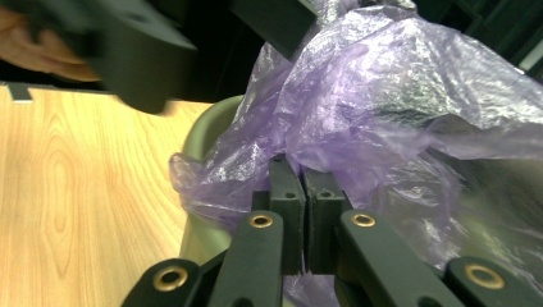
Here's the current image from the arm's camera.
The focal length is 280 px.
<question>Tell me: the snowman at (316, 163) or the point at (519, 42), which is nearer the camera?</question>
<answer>can't see any snowman</answer>
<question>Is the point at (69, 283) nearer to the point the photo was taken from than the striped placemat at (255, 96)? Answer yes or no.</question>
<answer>no striped placemat in this image</answer>
<question>For this image, determine the depth of the point at (324, 181). In cm, please.</question>
<answer>approx. 8.9 cm</answer>
<question>Where in the image do you see the bag, and how far from the camera (in cm)?</question>
<answer>(384, 96), 10.4 cm</answer>
